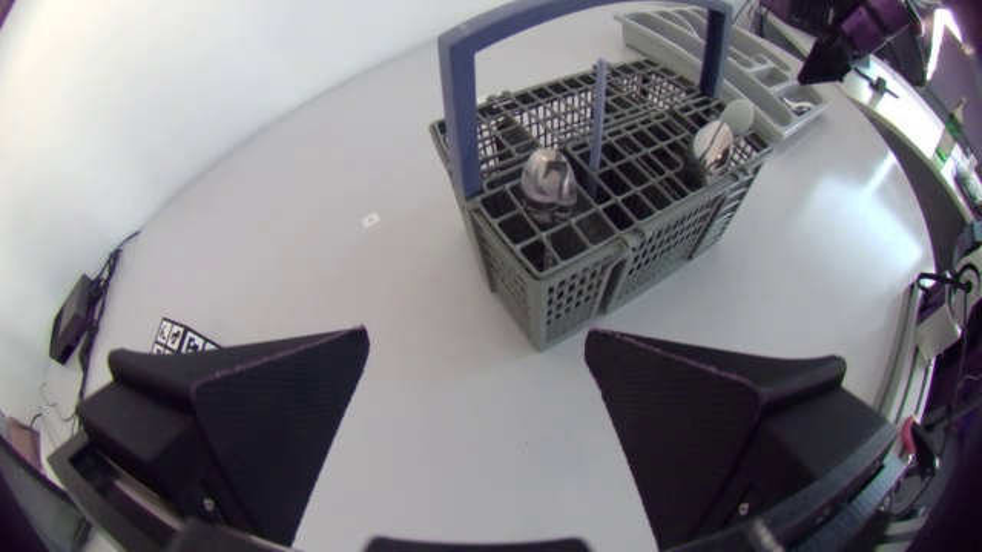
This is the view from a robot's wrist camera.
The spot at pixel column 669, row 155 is 11.6 cm above the table.
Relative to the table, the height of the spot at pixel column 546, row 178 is 13.2 cm.
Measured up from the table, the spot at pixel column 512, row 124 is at 11.6 cm.
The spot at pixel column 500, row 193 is 11.7 cm above the table.
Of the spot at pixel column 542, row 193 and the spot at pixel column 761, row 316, the spot at pixel column 761, row 316 is lower.
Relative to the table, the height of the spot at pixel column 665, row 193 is 11.5 cm.
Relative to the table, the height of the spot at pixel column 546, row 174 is 13.3 cm.
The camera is 25.7 cm above the table.
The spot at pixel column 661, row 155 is 11.3 cm above the table.
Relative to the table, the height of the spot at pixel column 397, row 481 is 0.0 cm.
